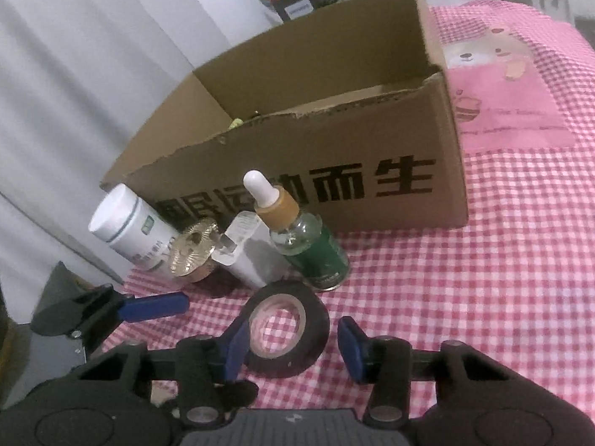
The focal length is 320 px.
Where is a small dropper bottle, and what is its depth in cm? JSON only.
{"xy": [300, 236], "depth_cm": 16.8}
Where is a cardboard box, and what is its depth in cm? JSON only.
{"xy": [354, 129], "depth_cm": 13.7}
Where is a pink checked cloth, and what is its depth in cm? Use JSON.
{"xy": [534, 285], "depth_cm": 13.5}
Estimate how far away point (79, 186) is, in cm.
93.7
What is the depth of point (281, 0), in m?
0.84
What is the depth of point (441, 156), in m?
0.13
